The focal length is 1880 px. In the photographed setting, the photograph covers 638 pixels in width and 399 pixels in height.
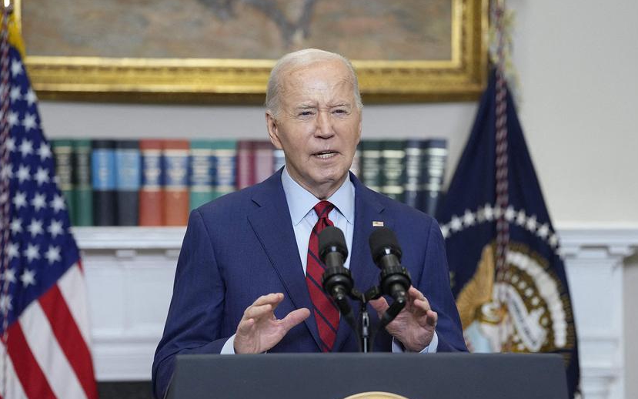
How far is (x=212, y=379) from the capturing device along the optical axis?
3.22 metres

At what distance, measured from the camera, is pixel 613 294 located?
9.49 m

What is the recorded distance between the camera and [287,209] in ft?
15.5

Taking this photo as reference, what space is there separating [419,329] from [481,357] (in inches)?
25.7

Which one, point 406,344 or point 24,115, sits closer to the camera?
point 406,344

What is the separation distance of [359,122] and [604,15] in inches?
206

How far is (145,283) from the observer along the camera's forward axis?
9070mm

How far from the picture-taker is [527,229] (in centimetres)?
902

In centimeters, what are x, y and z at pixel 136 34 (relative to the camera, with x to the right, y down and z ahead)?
(-88, -80, 914)

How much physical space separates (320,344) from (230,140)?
184 inches

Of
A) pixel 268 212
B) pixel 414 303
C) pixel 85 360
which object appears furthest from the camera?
pixel 85 360

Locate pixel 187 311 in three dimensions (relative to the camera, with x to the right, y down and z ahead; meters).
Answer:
(-0.31, 0.27, 4.46)

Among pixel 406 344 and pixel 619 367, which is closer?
pixel 406 344

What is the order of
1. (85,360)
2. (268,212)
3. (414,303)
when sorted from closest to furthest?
(414,303)
(268,212)
(85,360)

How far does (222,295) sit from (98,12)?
189 inches

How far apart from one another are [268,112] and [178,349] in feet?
2.58

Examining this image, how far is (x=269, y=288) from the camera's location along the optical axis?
4480 millimetres

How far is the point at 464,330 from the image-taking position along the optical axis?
8897 mm

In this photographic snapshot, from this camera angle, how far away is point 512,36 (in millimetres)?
9618

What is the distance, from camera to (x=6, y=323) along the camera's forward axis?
26.6 ft

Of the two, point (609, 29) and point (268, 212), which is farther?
point (609, 29)

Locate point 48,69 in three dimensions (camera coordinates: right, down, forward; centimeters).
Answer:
(-129, -62, 899)

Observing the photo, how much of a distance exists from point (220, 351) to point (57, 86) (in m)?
5.11
